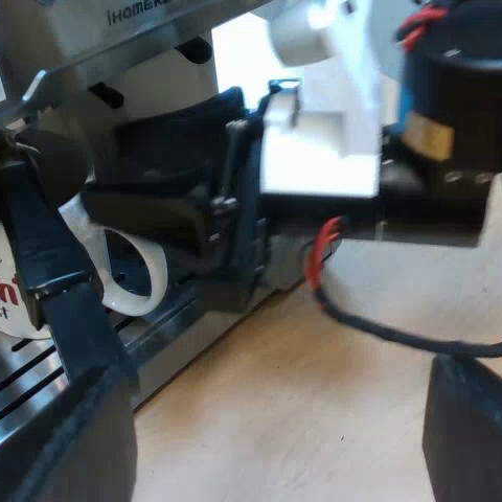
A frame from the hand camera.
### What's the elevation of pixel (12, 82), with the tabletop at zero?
23.9 cm

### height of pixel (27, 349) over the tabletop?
5.6 cm

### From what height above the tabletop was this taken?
36.7 cm

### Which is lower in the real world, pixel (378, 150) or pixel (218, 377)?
pixel (218, 377)

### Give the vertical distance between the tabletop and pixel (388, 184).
19.3 cm

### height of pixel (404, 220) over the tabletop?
17.7 cm

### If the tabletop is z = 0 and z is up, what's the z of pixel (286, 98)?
20.5 cm

